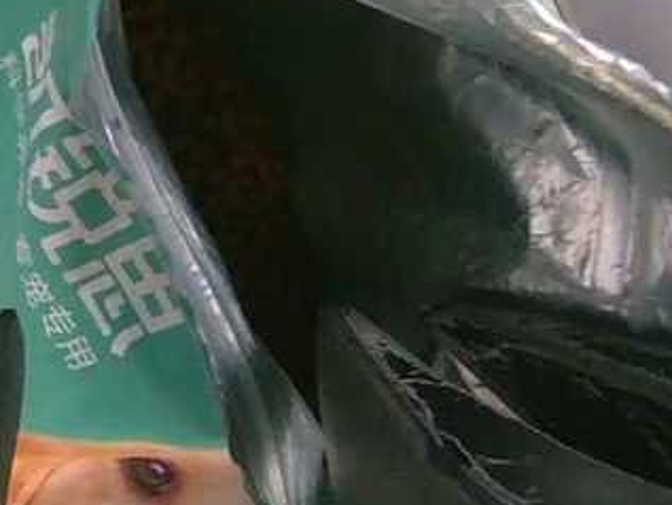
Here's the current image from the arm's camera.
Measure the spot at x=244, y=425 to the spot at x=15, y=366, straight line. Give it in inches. 1.4 inches.
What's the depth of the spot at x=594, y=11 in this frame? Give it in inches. 29.2 inches.
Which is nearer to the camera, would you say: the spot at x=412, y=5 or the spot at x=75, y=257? The spot at x=412, y=5.
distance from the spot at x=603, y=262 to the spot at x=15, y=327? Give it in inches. 3.5 inches.
